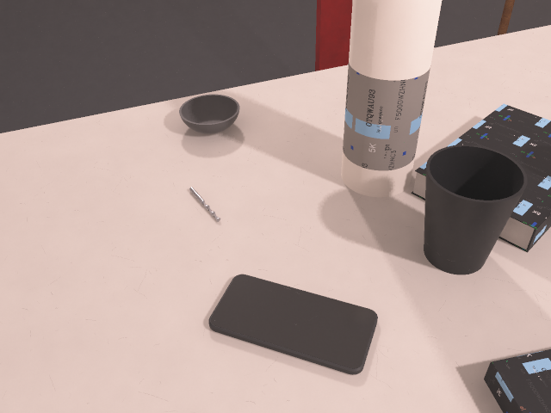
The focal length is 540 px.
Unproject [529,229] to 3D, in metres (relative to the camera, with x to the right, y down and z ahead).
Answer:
(0.265, 0.024, 0.563)

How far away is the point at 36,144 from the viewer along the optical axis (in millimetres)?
761

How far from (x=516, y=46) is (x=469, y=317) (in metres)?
0.65

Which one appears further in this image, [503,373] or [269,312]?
[269,312]

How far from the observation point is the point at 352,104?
0.60 meters

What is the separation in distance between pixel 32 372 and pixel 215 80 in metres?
2.50

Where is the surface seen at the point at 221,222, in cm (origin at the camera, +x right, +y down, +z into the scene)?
(-6.2, 1.9, 62.5)

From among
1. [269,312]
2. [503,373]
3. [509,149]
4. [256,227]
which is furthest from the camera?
[509,149]

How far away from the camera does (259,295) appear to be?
1.734 ft

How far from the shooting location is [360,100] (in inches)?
22.99

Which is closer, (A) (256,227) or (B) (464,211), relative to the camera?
(B) (464,211)

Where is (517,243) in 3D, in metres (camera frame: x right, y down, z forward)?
(0.262, 0.040, 0.582)

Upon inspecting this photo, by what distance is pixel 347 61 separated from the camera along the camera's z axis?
2040mm

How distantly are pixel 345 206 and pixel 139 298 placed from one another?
0.854ft

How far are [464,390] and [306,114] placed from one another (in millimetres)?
471

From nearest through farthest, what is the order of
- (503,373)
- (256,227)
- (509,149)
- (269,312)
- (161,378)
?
(503,373), (161,378), (269,312), (256,227), (509,149)

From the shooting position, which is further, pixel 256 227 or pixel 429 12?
pixel 256 227

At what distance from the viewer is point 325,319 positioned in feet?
1.65

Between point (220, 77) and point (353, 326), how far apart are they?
2.52m

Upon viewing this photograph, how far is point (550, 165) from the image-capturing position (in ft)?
2.09

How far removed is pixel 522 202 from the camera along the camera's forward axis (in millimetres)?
586

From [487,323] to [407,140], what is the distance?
8.55 inches

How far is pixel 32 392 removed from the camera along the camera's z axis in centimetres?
46.3
